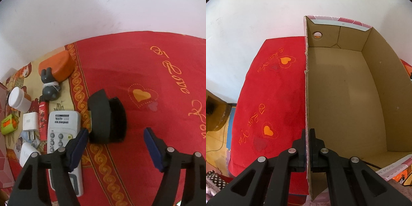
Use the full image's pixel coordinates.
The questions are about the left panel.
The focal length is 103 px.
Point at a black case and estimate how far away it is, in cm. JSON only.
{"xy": [106, 119], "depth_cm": 10.7}
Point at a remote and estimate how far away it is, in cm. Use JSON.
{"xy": [63, 128], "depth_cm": 13.5}
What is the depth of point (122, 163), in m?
0.127
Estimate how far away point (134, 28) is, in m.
0.229
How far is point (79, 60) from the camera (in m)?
0.201
